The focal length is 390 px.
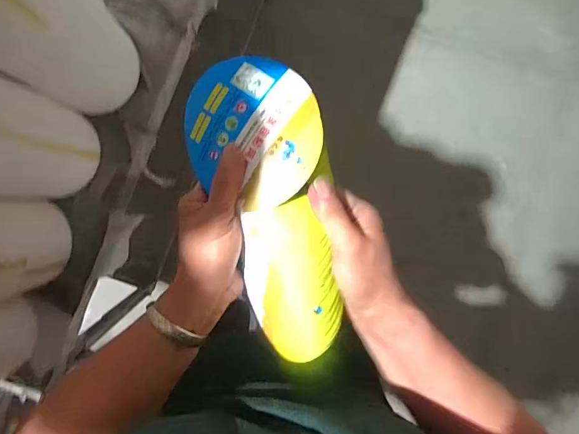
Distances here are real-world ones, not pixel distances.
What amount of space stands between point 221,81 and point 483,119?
1182mm

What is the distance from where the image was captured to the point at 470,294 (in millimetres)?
1318

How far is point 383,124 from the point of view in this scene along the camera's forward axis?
4.171 ft

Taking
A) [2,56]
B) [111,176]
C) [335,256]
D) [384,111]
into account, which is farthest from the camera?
[384,111]

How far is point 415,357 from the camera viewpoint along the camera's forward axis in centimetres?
30.0

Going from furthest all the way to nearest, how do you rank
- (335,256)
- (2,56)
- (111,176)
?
(111,176) > (2,56) > (335,256)

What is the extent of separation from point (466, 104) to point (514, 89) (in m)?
0.142

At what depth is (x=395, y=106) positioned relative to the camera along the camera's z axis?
4.097 feet

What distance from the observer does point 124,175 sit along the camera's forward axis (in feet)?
1.725

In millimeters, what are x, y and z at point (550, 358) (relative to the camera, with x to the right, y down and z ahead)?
(968, 519, 1526)

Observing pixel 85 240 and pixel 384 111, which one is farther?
pixel 384 111

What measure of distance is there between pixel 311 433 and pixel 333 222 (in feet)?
0.441

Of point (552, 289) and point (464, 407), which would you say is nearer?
point (464, 407)

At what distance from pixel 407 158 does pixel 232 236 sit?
1065 mm

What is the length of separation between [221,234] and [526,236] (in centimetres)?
126.1

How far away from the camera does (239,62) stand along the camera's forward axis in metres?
0.299

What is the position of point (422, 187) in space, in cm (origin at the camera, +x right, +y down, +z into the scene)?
(41.8, -9.9, 124.5)

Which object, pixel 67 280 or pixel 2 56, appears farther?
pixel 67 280

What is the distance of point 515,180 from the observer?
4.251 ft

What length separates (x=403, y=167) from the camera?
4.131 ft

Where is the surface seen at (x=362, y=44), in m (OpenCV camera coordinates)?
(0.250, -0.605, 1.326)

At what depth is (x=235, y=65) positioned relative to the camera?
0.298 meters

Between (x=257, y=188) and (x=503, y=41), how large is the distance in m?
1.340
